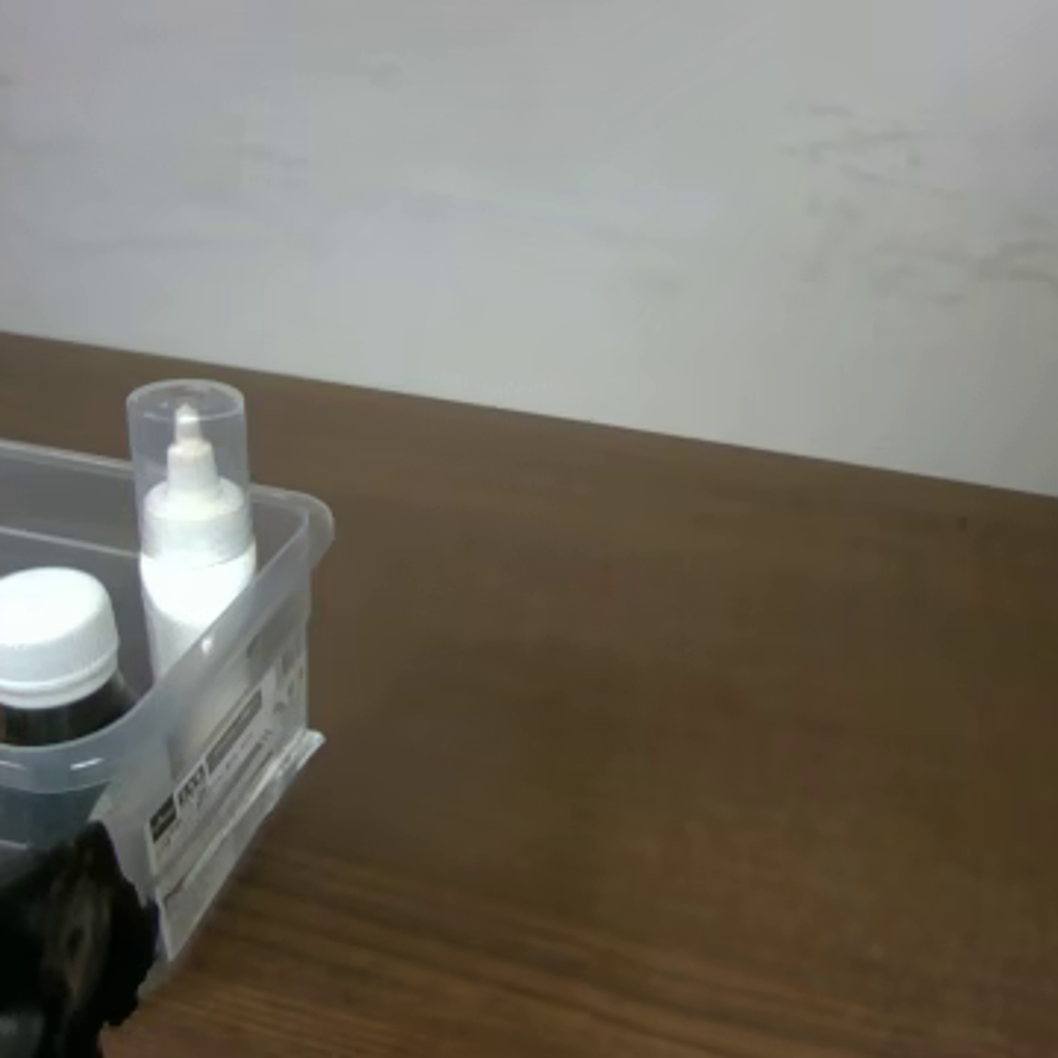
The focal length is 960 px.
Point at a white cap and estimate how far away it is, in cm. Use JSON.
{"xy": [39, 618], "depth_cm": 22.2}
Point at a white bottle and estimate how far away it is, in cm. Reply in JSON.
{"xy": [195, 512], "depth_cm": 26.6}
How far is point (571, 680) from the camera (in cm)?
39.7
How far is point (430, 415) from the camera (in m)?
0.628
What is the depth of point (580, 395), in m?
0.647
